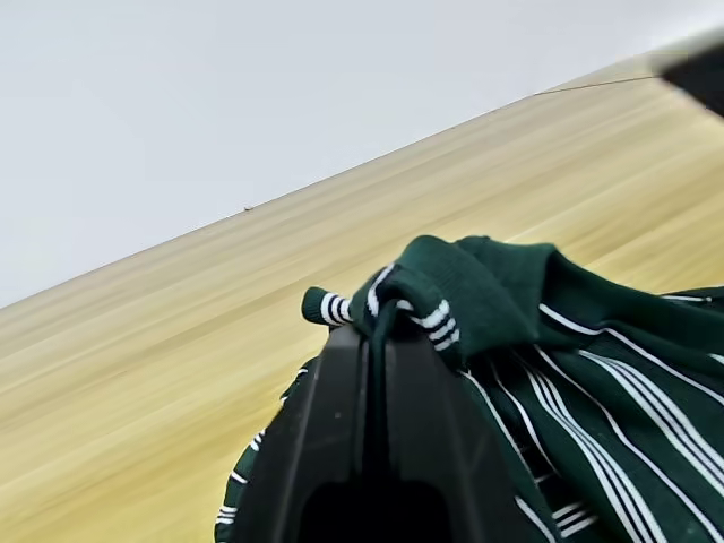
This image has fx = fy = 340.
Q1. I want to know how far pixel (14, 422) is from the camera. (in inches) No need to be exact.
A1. approx. 12in

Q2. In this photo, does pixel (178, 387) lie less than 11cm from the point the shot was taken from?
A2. no

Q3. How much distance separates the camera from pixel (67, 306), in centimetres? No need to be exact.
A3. approx. 51cm

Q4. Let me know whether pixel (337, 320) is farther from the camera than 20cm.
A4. no

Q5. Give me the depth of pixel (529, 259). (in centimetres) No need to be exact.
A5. approx. 12cm

